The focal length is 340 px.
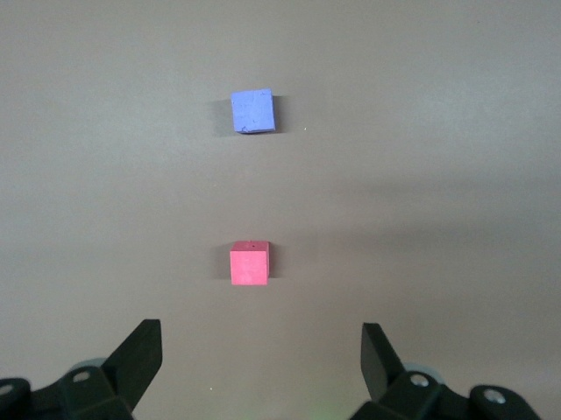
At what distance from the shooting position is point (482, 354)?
0.648 m

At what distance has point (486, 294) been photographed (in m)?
0.625

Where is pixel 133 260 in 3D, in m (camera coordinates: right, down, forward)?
(-0.276, 0.086, 0.624)

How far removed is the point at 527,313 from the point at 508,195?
0.761 ft

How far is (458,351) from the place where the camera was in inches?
25.49

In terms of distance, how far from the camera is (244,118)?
518mm

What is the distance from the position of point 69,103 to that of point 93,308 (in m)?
0.376

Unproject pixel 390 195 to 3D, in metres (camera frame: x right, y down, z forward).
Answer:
(0.188, -0.032, 0.594)

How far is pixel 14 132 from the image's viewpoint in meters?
0.583

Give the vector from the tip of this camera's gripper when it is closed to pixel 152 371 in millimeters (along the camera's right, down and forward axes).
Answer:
(-45, 5, -21)

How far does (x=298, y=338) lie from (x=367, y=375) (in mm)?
539

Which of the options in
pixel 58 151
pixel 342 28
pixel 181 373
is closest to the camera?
pixel 342 28

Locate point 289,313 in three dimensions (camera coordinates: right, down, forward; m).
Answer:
(0.012, 0.188, 0.639)

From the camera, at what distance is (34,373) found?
67.2cm

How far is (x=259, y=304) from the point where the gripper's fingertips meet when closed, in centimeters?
48.6

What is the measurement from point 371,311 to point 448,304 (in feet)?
0.473

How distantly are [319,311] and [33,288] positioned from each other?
0.543 m

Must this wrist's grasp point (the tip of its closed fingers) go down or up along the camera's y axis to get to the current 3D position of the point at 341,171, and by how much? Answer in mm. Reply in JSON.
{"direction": "up", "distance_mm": 136}

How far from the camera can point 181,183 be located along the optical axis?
596 millimetres

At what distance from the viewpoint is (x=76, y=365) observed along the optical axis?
659 mm

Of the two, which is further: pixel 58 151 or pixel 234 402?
pixel 234 402

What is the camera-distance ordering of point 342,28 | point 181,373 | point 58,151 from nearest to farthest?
point 342,28 < point 58,151 < point 181,373

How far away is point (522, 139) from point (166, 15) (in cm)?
62.7

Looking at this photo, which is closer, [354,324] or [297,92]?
[297,92]

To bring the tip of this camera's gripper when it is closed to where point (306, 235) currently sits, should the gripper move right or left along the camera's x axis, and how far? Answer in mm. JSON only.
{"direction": "right", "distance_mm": 52}

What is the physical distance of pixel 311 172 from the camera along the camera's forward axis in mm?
589
